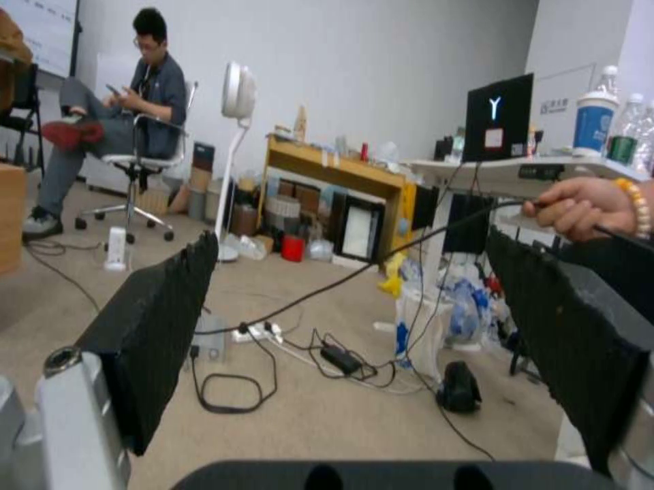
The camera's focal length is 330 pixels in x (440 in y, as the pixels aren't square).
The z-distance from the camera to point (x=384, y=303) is 235.2 cm.
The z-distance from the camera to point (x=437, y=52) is 440.3 cm.
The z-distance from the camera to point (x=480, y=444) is 113.6 cm.
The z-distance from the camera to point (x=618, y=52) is 266.3 cm.
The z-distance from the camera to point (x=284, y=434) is 93.0 cm.
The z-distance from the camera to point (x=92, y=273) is 157.9 cm.
